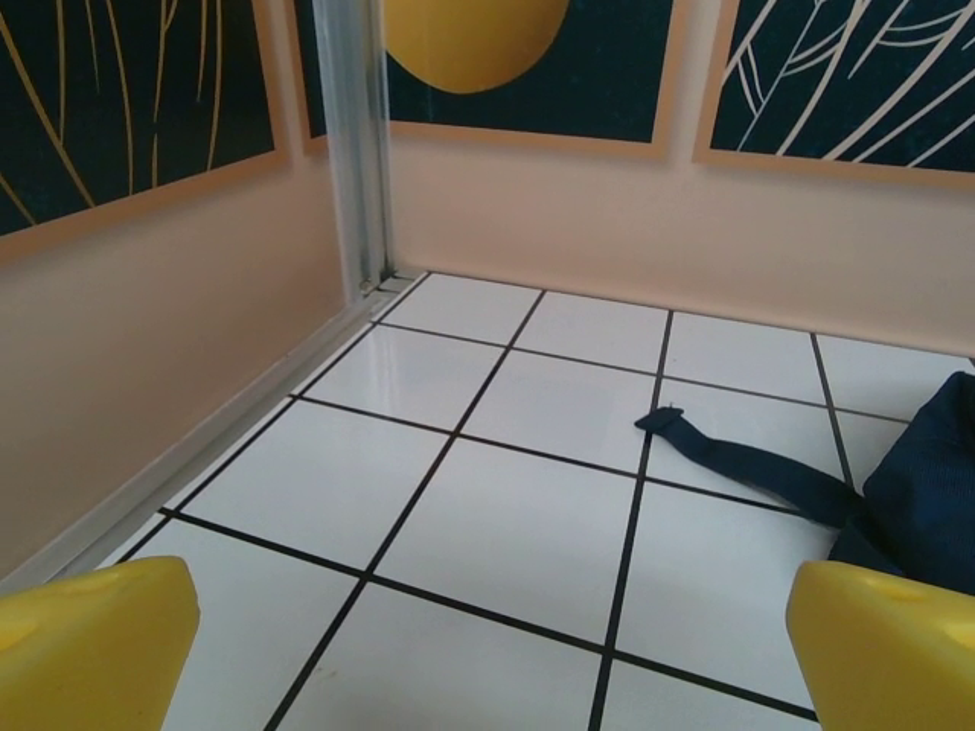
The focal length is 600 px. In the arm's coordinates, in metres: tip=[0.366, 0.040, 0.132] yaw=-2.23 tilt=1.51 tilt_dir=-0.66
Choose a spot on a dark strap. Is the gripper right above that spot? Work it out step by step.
Dark strap: pixel (745, 457)
Where the gripper would land: below the picture
Error right in the picture ≈ 0.133 m
Error up in the picture ≈ 0.176 m
Picture right, in the arm's axes = (cos(yaw), sin(yaw)) = (cos(-2.23), sin(-2.23)) = (-0.612, -0.790)
Picture up, in the arm's axes = (-sin(yaw), cos(yaw)) = (0.790, -0.612)
Move = error right × picture right + error up × picture up = 0.133 × (-0.612, -0.790) + 0.176 × (0.790, -0.612) = (0.058, -0.213) m
Target = tip + move = (0.366, 0.040) + (0.058, -0.213) = (0.424, -0.173) m
Length of the move = √(0.058² + (-0.213)²) = 0.221 m
Lined up (within 0.02 m)? 0.221 ≥ 0.02, so no
